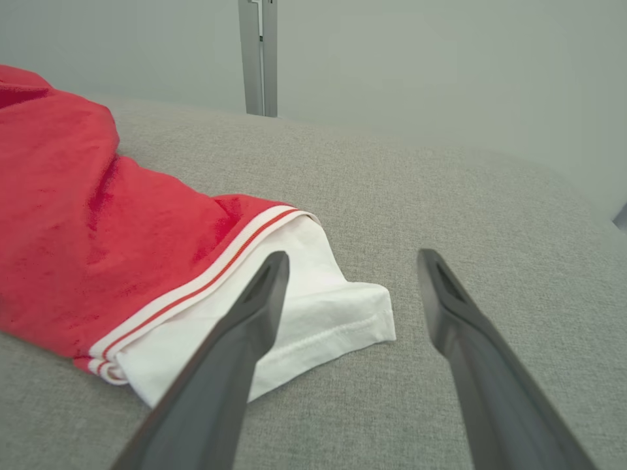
**Question:** What depth does the camera see pixel (30, 146) at in cm? Format: JSON
**Answer:** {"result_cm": 23.3}

**Question:** Find the distance between pixel (512, 146) and the camera. Use cm. Format: JSON
**Answer:** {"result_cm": 72.6}

**Question:** Check which of pixel (190, 218) and pixel (447, 104) is farther from the camera. Format: JSON
**Answer:** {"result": "pixel (447, 104)"}

**Question:** Estimate the distance that separates pixel (588, 259) and pixel (30, 146). Use cm. Format: JSON
**Answer:** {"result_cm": 44.9}

**Question:** How far is pixel (239, 135) from where the picture was taken in cm? Format: JSON
**Answer:** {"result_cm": 37.4}

